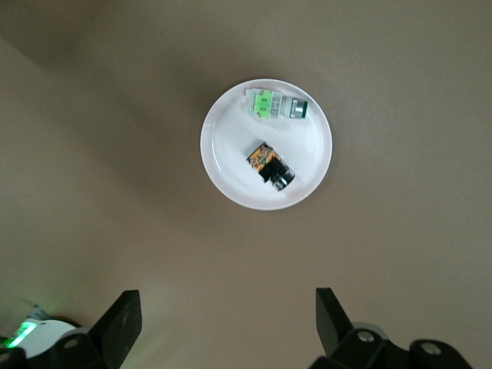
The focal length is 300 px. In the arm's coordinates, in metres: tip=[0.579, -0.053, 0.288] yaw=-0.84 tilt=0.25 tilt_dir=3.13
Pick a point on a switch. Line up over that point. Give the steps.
Switch: at (270, 164)
Where the gripper would land: (270, 173)
Offset right in the image ≈ 0.000 m
Offset up in the image ≈ 0.012 m
Image right, in the arm's axes = (cos(yaw), sin(yaw)) = (cos(-0.84), sin(-0.84)) = (0.667, -0.745)
Image up, in the arm's axes = (-sin(yaw), cos(yaw)) = (0.745, 0.667)
Move = offset right × image right + offset up × image up = 0.000 × (0.667, -0.745) + 0.012 × (0.745, 0.667) = (0.009, 0.008) m
Goal = tip + move = (0.579, -0.053) + (0.009, 0.008) = (0.588, -0.045) m
Length of the move = √(0.009² + 0.008²) = 0.012 m
Lined up before the move (within 0.02 m)? 0.012 < 0.02, so yes
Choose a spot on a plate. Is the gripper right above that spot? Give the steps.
Plate: at (229, 158)
Where the gripper would land: (270, 173)
Offset right in the image ≈ -0.063 m
Offset up in the image ≈ 0.015 m
Image right, in the arm's axes = (cos(yaw), sin(yaw)) = (cos(-0.84), sin(-0.84)) = (0.667, -0.745)
Image up, in the arm's axes = (-sin(yaw), cos(yaw)) = (0.745, 0.667)
Move = offset right × image right + offset up × image up = -0.063 × (0.667, -0.745) + 0.015 × (0.745, 0.667) = (-0.031, 0.057) m
Goal = tip + move = (0.579, -0.053) + (-0.031, 0.057) = (0.548, 0.004) m
Length of the move = √((-0.031)² + 0.057²) = 0.065 m
Lined up (within 0.02 m)? 0.065 ≥ 0.02, so no
